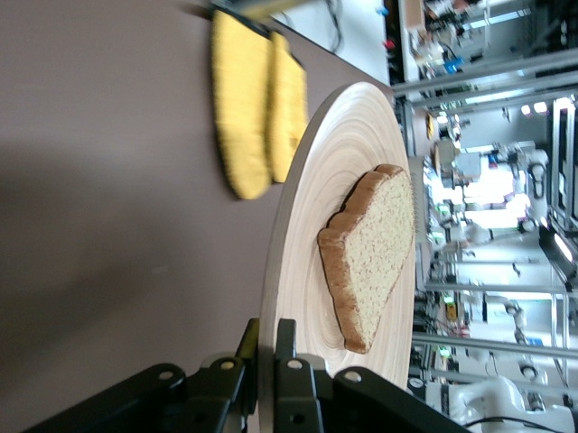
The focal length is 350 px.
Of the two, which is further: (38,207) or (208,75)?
(208,75)

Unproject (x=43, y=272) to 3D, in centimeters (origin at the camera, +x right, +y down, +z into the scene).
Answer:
(-17.3, 3.7, 24.1)

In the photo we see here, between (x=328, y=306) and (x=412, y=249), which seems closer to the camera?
(x=328, y=306)

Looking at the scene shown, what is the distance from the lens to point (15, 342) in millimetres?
225

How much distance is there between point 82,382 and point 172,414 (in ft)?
0.67

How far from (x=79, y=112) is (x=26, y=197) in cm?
8.0

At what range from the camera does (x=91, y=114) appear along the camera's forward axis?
0.28 metres

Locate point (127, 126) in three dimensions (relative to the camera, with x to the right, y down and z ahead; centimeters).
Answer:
(-14.6, -8.4, 31.1)

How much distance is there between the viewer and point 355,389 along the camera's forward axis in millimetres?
104

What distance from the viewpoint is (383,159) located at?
0.28 metres

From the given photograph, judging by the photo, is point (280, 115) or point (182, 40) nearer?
point (182, 40)

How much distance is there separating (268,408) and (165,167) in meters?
0.28

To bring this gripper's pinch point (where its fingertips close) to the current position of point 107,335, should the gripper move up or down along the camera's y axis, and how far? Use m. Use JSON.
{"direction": "down", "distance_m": 0.031}

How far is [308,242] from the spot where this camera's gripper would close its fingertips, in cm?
7.0

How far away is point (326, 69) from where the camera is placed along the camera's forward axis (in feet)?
2.61

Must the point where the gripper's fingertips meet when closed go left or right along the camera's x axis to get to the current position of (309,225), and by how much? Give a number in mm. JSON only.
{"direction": "right", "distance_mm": 21}

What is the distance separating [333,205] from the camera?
234 millimetres

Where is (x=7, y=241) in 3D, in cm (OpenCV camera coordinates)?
(-18.3, 1.3, 22.3)

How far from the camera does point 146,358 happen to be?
316 millimetres

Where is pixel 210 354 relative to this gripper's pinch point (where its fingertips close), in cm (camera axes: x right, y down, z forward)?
(-8.1, 9.0, 23.1)

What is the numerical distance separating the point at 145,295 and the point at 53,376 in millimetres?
92

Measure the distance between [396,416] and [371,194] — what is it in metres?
0.17

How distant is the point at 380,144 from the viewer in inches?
10.79

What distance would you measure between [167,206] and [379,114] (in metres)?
0.22

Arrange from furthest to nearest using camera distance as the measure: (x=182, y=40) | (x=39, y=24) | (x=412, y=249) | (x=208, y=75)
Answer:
(x=208, y=75)
(x=182, y=40)
(x=412, y=249)
(x=39, y=24)

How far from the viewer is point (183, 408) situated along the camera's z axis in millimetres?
89

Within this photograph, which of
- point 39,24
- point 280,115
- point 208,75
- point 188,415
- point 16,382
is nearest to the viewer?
point 188,415
